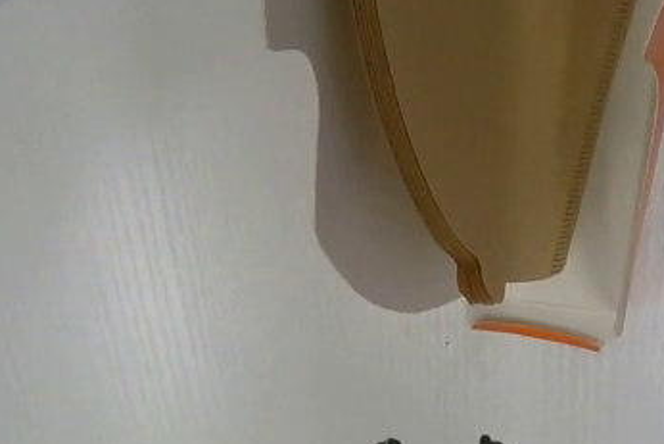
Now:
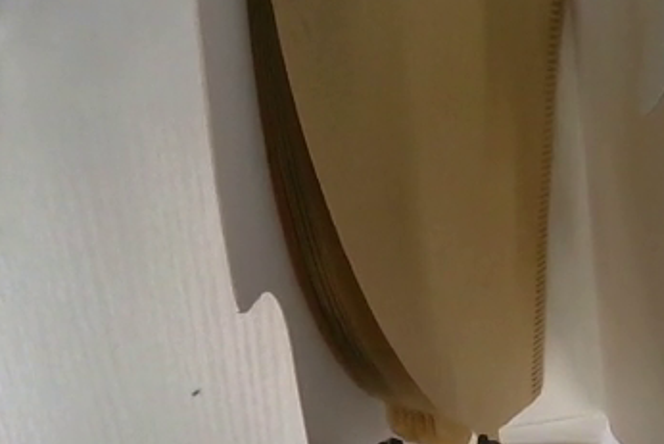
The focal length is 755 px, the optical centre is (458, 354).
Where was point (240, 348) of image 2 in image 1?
hidden
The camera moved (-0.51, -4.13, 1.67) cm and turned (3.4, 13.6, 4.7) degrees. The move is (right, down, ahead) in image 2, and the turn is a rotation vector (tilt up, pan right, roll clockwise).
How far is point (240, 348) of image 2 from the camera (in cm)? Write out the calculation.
Same point in image 1: hidden, so can't triangulate
Estimated depth ≈ 21.8 cm
